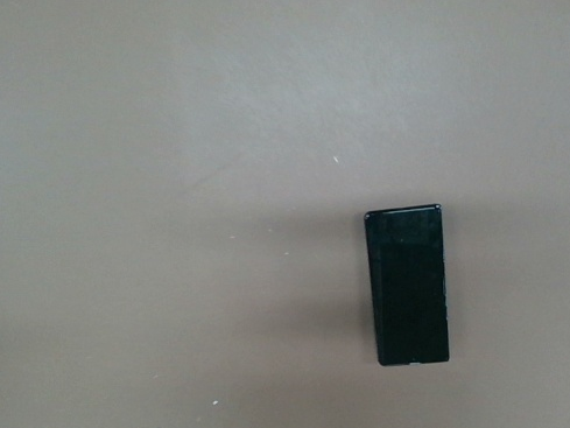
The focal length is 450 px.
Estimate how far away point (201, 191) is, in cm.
42.4
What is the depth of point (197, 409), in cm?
48.8
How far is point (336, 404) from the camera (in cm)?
47.9
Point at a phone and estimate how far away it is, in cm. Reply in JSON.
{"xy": [402, 236], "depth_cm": 42.0}
